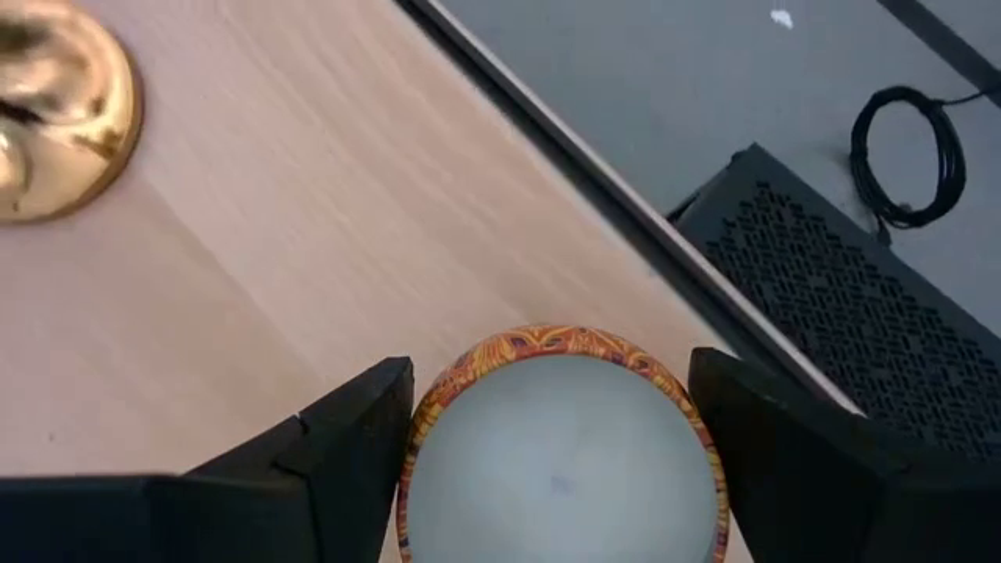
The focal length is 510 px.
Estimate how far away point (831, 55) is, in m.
1.19
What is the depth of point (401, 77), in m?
0.15
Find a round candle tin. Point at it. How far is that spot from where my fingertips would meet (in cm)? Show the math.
Where the fingertips would meet: at (552, 370), depth ≈ 10.9 cm
Round candle tin: at (560, 446), depth ≈ 9.2 cm
Forward = object depth - fingertip depth = 9.2 - 10.9 = -1.7 cm
Right of the fingertips ≈ 0.0 cm
Down from the fingertips ≈ 1.1 cm
Total distance = √(forward² + right² + down²) = √((-1.7)² + 0.0² + 1.1²) = 2.0 cm
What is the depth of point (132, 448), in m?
0.14
